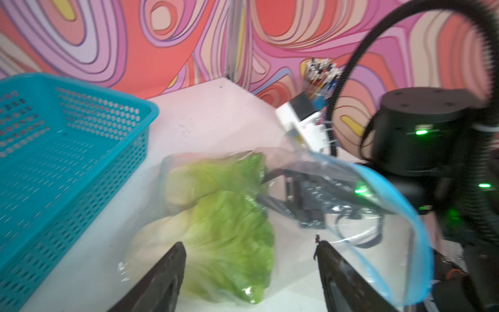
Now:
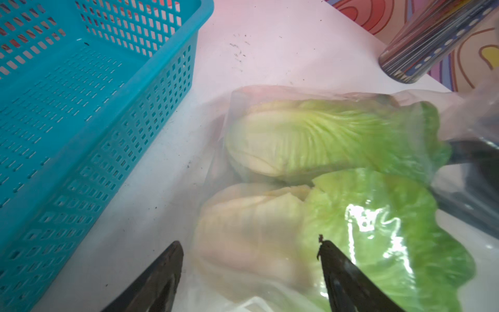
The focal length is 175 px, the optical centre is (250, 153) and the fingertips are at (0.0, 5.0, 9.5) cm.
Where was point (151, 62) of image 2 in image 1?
[116, 146]
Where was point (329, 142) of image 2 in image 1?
[210, 180]
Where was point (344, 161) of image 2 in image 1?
[217, 189]
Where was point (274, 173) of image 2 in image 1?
[184, 203]
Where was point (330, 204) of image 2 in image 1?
[204, 212]
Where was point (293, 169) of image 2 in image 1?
[193, 199]
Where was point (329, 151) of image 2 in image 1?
[210, 185]
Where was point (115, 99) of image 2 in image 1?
[87, 170]
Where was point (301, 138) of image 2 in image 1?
[196, 180]
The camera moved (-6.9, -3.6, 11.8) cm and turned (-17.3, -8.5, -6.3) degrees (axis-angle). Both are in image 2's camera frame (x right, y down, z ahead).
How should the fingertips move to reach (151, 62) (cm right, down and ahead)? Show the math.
Same point in image 1: (116, 146)
Lens distortion: small, but non-square pixels can throw off triangulation
Estimated depth ≈ 13.7 cm
Right of the camera ≈ -7.8 cm
Down from the camera ≈ -6.7 cm
Offset = (right, down, depth) − fingertips = (-7.8, -6.7, 13.7) − (0.0, 5.0, 9.5) = (-7.8, -11.7, 4.2) cm
Between the fingers? no
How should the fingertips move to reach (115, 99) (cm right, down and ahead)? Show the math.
Same point in image 1: (87, 170)
Lens distortion: small, but non-square pixels can throw off triangulation
Estimated depth ≈ 11.8 cm
Right of the camera ≈ -9.1 cm
Down from the camera ≈ -3.4 cm
Offset = (right, down, depth) − fingertips = (-9.1, -3.4, 11.8) − (0.0, 5.0, 9.5) = (-9.1, -8.4, 2.3) cm
Between the fingers? no
